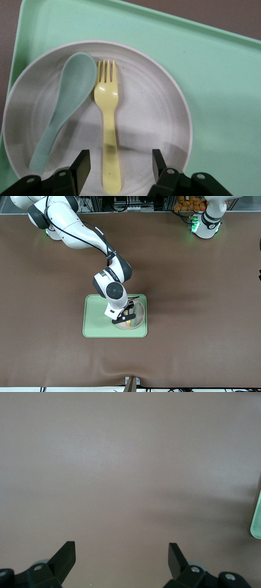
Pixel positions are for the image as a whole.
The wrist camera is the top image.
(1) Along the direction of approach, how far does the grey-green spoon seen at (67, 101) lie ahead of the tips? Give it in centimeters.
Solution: Approximately 1.5 cm.
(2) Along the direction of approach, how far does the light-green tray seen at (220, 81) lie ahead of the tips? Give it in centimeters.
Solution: Approximately 2.5 cm.
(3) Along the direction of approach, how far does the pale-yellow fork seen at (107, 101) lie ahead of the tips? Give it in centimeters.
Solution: Approximately 1.5 cm.
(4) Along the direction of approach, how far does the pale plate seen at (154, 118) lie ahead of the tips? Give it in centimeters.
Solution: Approximately 2.7 cm.
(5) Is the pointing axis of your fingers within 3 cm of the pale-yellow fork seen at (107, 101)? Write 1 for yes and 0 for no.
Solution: 0
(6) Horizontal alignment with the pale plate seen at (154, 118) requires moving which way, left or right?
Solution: Right for the pale plate seen at (154, 118).
